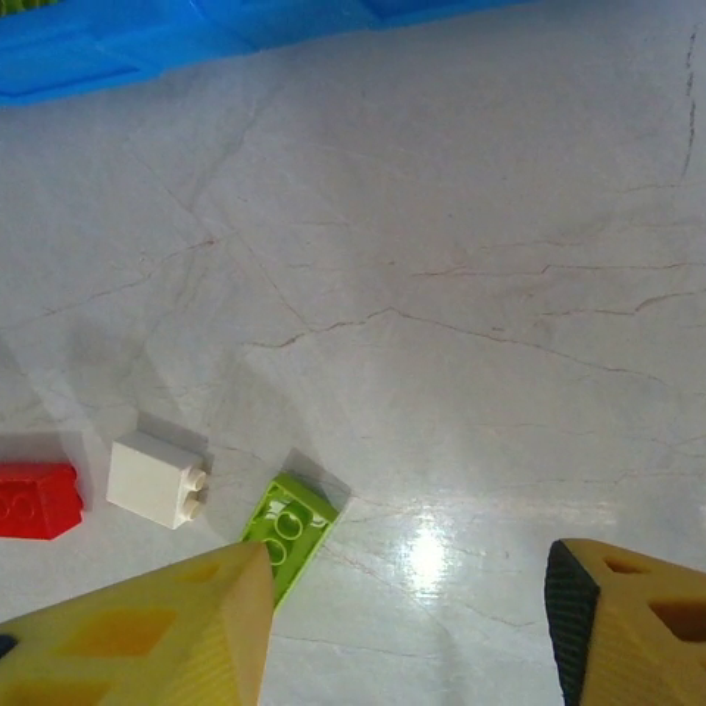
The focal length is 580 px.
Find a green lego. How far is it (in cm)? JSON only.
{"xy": [291, 521], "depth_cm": 25.0}
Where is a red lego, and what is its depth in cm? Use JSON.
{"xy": [22, 500], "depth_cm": 27.5}
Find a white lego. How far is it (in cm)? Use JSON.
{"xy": [158, 478], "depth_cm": 25.7}
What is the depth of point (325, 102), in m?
0.218
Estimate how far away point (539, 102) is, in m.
0.198
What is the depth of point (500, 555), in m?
0.235
